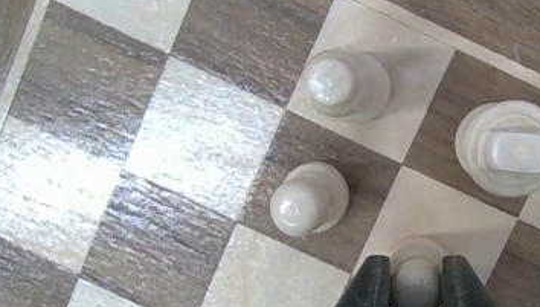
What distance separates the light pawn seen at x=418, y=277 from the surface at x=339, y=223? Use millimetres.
Best guess: 32 millimetres.
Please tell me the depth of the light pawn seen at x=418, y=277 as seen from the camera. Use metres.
It's 0.132 metres away.
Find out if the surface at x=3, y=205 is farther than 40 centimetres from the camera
no
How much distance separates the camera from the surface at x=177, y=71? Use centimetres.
Depth: 16.8 centimetres.
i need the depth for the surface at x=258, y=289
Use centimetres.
I'd say 16.6 centimetres.
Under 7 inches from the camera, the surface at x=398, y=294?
yes
